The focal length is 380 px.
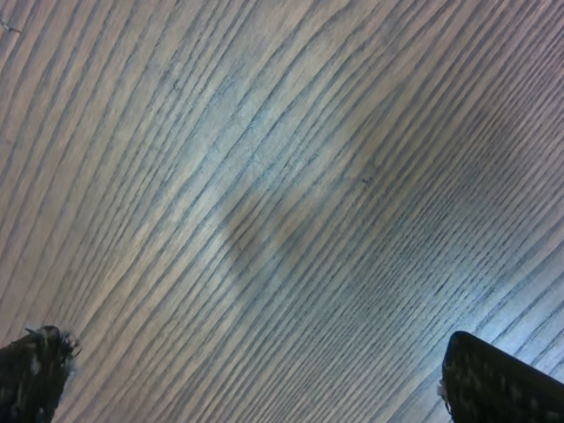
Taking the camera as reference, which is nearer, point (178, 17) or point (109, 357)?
point (178, 17)

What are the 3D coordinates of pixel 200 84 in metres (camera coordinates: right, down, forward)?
(-0.041, -0.064, 0.189)

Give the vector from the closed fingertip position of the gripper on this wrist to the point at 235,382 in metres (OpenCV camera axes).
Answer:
(-0.021, 0.062, 0.119)

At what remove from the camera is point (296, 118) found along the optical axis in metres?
0.187

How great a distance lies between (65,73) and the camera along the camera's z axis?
19.6 centimetres

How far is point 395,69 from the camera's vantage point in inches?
7.02

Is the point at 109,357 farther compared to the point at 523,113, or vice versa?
the point at 109,357

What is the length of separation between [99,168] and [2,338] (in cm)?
13.0

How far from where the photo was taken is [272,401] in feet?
0.698

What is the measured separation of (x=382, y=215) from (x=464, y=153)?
0.047 m

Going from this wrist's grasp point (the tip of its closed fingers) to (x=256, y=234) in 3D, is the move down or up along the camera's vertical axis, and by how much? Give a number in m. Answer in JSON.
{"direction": "up", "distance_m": 0.023}

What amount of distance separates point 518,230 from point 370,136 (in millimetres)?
82

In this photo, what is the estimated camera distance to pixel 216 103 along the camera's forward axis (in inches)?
7.47

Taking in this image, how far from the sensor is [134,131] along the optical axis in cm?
19.7

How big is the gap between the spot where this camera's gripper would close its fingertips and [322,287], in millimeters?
108

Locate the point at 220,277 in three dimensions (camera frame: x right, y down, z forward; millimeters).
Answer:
(-33, 36, 204)

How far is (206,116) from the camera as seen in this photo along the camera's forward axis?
19.1cm

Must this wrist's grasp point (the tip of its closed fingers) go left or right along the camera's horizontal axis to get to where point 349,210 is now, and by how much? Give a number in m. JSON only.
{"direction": "right", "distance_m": 0.039}

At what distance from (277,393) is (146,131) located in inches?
6.28

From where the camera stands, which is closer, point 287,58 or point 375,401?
point 287,58

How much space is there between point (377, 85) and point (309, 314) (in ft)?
0.391

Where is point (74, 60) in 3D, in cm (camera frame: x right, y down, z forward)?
(-11.0, -8.0, 19.4)

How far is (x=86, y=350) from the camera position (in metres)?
0.222

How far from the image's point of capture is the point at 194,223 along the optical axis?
0.201 metres

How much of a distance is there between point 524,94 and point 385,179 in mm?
70
